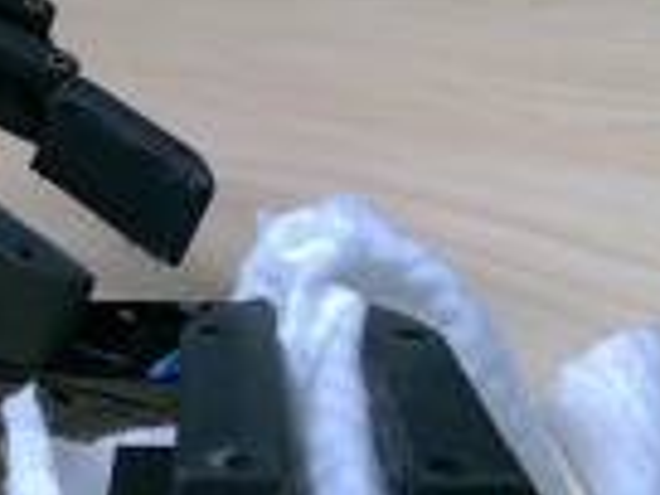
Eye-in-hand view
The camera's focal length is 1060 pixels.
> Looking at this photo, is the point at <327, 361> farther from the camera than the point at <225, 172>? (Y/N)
N.
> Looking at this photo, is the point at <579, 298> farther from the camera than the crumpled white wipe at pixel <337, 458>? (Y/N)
Y.
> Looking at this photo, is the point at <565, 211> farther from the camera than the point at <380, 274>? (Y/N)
Y.
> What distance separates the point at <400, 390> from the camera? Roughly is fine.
About 9 cm.
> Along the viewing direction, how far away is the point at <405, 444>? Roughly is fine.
About 8 cm.
